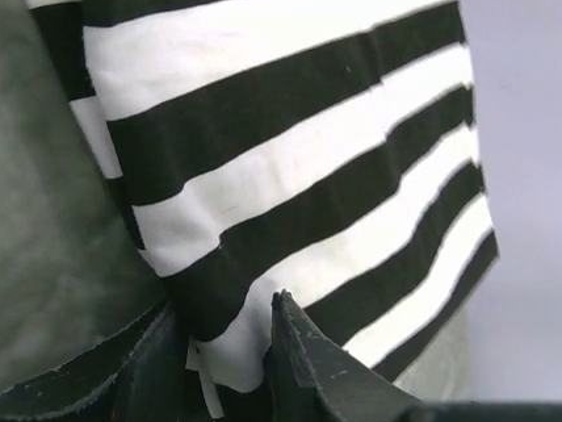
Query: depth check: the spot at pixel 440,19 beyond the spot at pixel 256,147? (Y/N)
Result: Y
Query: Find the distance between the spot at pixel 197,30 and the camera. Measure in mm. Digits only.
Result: 129
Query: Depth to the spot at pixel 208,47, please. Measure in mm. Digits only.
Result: 132
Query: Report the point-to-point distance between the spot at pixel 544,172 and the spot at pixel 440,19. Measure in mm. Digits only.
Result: 150
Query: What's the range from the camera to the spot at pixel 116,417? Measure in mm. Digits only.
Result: 78
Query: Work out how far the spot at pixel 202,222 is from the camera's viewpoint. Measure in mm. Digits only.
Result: 129
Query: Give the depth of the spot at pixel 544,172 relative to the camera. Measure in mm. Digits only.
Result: 322
